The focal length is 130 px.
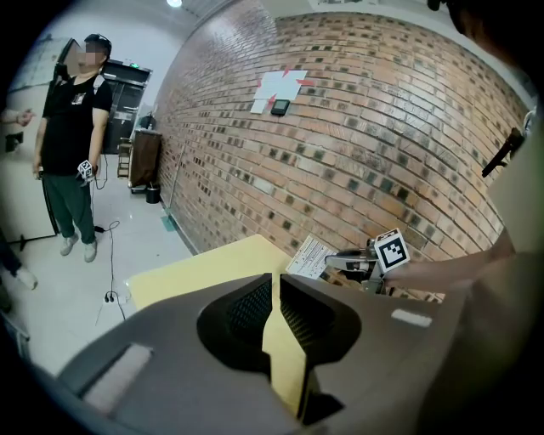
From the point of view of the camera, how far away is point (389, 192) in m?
0.39

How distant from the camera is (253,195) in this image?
716 millimetres

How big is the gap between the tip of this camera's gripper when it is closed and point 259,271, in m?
0.41

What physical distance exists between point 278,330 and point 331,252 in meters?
0.27

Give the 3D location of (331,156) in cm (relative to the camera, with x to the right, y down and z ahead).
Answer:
(24.2, -24.6, 48.7)

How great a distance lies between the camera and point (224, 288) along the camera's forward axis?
2.92 inches

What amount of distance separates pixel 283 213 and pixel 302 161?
26.3 centimetres

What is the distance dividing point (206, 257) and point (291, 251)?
400 millimetres

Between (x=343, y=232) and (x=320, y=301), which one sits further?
(x=343, y=232)

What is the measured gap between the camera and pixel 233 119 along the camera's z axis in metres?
0.73

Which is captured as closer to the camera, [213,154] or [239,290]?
[239,290]

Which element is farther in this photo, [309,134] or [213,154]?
[213,154]

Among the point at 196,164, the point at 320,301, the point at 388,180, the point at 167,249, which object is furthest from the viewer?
the point at 167,249

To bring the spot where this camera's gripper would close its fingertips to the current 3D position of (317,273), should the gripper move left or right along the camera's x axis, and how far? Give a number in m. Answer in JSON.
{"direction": "right", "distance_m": 0.114}

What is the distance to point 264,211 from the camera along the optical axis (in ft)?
2.27

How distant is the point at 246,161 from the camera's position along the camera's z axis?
0.71m

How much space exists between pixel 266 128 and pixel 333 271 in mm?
804

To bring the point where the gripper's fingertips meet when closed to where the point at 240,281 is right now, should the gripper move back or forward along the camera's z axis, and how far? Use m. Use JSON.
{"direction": "back", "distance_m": 0.024}

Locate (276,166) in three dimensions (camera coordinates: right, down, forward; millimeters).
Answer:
(15, -246, 620)

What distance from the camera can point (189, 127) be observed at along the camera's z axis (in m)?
1.05

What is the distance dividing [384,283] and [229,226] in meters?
0.84

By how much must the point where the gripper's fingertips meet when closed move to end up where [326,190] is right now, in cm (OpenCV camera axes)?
(21.9, -15.7, 40.8)

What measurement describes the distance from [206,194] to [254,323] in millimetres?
1057

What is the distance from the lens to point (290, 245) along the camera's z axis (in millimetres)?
637

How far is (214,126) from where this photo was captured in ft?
2.74

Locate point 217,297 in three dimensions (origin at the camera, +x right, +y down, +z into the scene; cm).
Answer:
(-3.2, 4.8, 6.2)

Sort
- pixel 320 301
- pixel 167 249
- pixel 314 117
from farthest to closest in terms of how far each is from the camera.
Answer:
pixel 167 249
pixel 314 117
pixel 320 301
